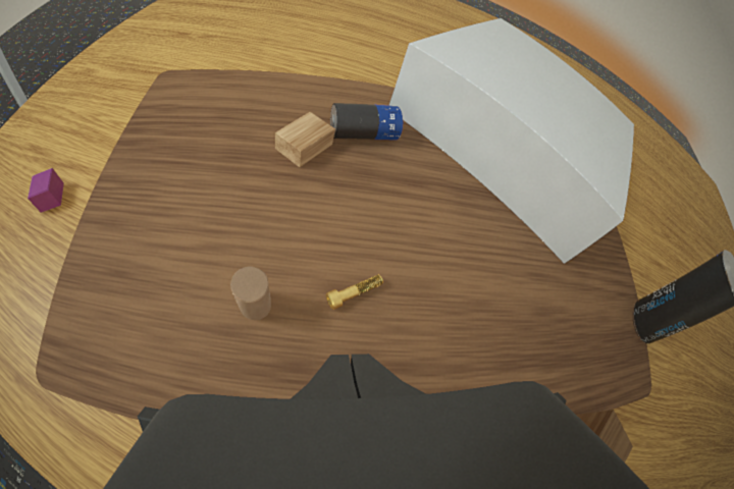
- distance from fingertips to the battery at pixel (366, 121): 0.214 metres
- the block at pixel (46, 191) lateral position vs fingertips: Left 0.248 metres
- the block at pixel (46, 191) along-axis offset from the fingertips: 0.098 metres
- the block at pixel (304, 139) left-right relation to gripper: Left
